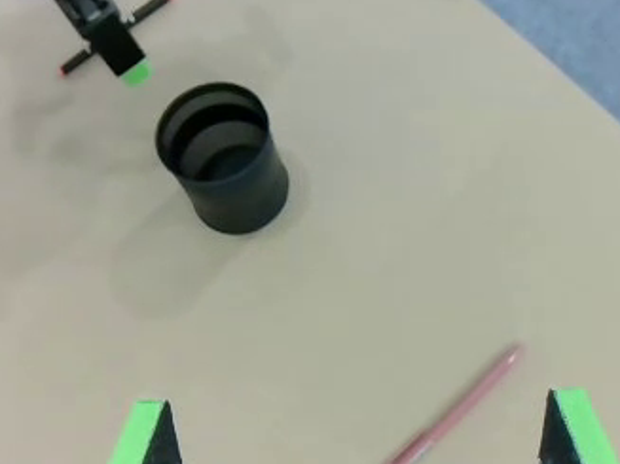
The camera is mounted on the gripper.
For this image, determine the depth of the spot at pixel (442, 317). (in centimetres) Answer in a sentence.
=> The camera is 51.0 cm from the spot at pixel (442, 317).
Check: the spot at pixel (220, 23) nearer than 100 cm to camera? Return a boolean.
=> true
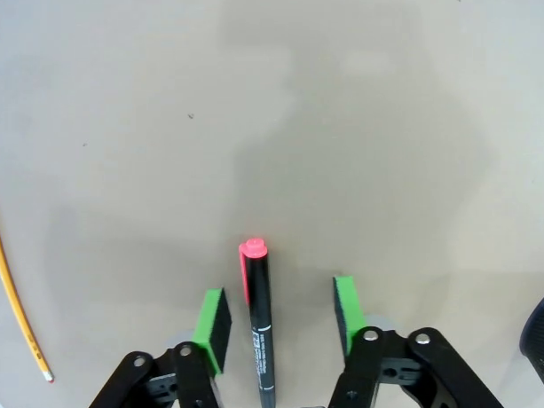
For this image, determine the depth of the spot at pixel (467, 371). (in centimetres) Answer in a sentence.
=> The camera is 7.5 cm from the spot at pixel (467, 371).
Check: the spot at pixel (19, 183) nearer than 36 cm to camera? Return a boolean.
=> true
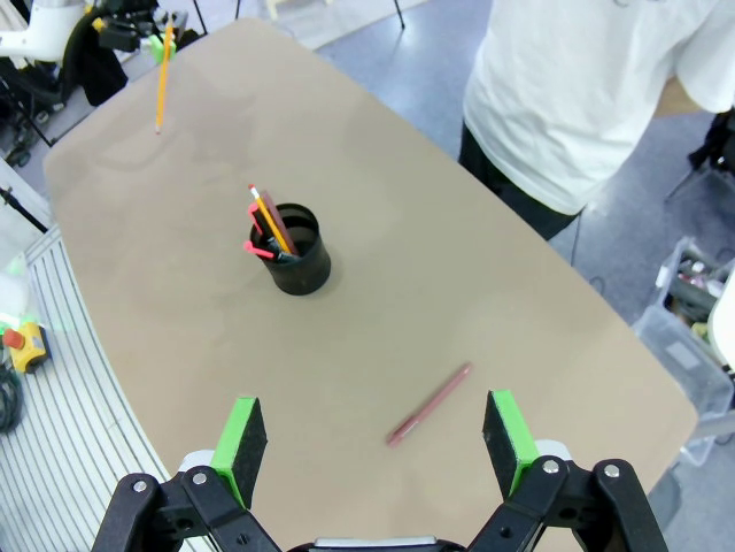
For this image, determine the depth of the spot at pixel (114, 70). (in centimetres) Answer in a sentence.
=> The camera is 151.6 cm from the spot at pixel (114, 70).
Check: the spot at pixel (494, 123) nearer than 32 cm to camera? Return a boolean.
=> false
